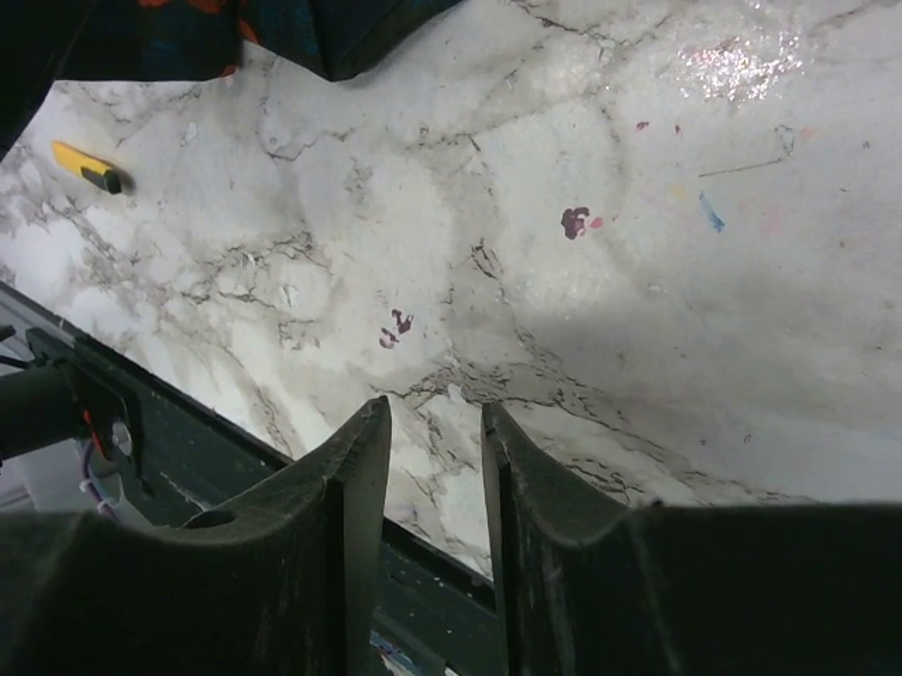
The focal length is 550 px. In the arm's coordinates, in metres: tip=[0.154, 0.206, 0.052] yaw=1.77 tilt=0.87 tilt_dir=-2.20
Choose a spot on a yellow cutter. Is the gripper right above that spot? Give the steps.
Yellow cutter: pixel (82, 165)
Where the gripper would land: (517, 373)
Gap right in the picture ≈ -0.298 m
Gap up in the picture ≈ 0.077 m
Picture right, in the arm's axes = (cos(yaw), sin(yaw)) = (cos(1.77), sin(1.77)) = (-0.198, 0.980)
Picture up, in the arm's axes = (-sin(yaw), cos(yaw)) = (-0.980, -0.198)
Move = gap right × picture right + gap up × picture up = -0.298 × (-0.198, 0.980) + 0.077 × (-0.980, -0.198) = (-0.016, -0.307) m
Target = tip + move = (0.154, 0.206) + (-0.016, -0.307) = (0.138, -0.101) m
Distance to move = √((-0.016)² + (-0.307)²) = 0.307 m
Lined up (within 0.02 m)? 0.307 ≥ 0.02, so no
